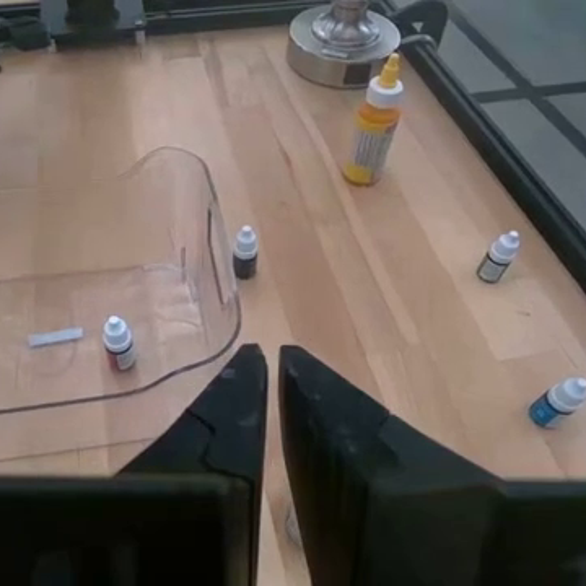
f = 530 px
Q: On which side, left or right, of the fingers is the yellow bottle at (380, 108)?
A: right
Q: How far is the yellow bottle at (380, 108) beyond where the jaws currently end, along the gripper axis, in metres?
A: about 0.357 metres
